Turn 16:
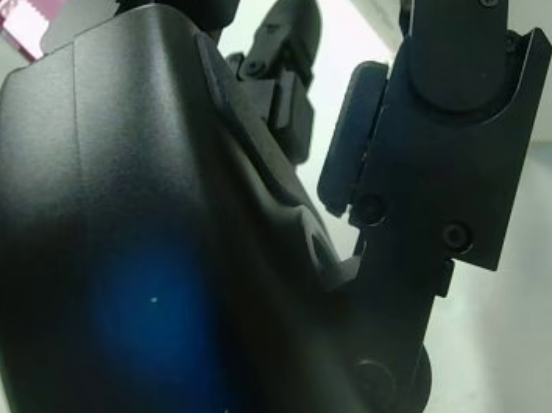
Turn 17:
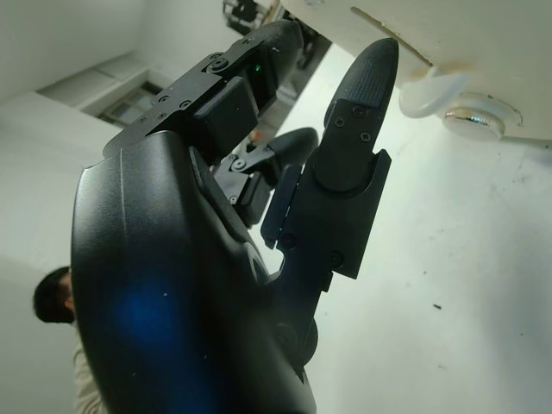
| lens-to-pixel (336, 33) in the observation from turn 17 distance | 0.132 m. |
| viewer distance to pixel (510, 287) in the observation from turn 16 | 0.160 m. |
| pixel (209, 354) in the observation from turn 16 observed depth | 0.057 m. |
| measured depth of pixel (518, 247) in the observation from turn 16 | 0.163 m. |
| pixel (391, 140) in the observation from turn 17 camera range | 0.268 m. |
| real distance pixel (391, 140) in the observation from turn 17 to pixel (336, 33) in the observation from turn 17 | 0.167 m. |
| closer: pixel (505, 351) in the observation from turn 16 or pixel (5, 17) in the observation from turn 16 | Pixel (505, 351) in the observation from turn 16. |
